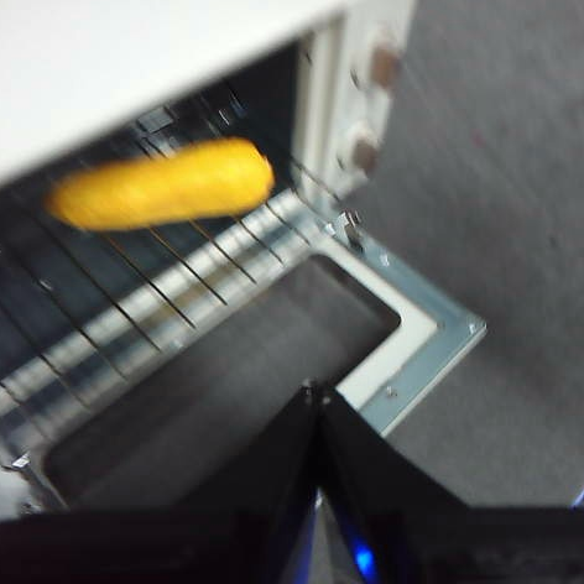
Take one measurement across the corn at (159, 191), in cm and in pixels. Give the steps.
True size ≈ 3.7 cm
Opposite edges: (154, 160), (164, 222)
Apparent size = √((164 - 154)² + (222 - 160)²) = 63 px
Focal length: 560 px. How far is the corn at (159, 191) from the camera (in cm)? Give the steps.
Distance = focal length · true size / apparent size = 560 · 3.7 / 63 = 32.9 cm
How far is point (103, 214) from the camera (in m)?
0.320
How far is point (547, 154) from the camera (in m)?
0.530
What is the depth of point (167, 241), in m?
0.380
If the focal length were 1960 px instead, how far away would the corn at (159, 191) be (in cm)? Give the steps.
Distance = focal length · true size / apparent size = 1960 · 3.7 / 63 = 115.1 cm
